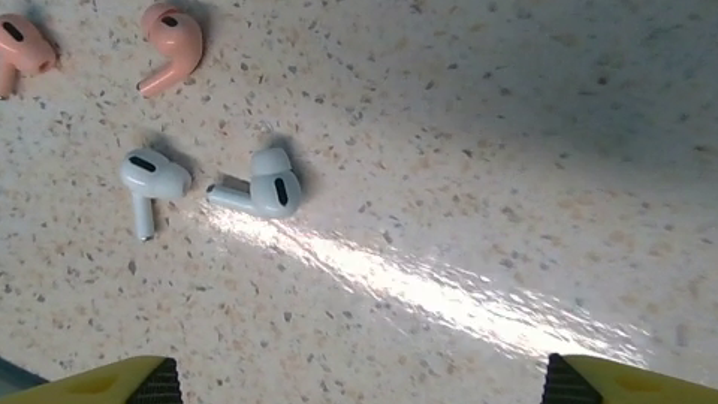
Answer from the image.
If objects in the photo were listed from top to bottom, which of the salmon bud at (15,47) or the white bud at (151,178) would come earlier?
the salmon bud

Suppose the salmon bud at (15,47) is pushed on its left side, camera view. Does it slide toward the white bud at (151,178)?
yes

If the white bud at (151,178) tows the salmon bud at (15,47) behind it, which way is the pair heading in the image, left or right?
right

